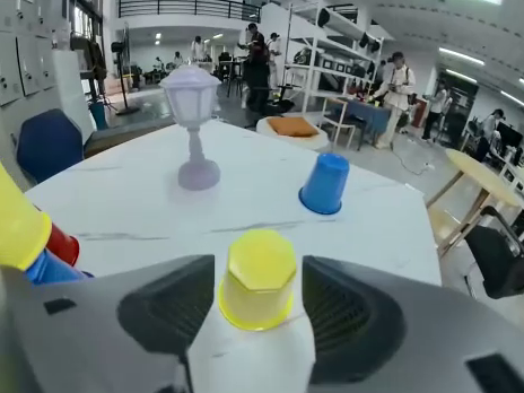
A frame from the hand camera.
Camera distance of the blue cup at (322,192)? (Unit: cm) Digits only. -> 24.0
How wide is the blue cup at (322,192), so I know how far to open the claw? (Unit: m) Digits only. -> 0.051
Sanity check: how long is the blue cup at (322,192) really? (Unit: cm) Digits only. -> 9.0
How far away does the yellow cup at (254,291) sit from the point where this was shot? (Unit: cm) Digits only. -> 10.6
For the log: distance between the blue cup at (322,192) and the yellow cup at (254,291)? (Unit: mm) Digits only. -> 175
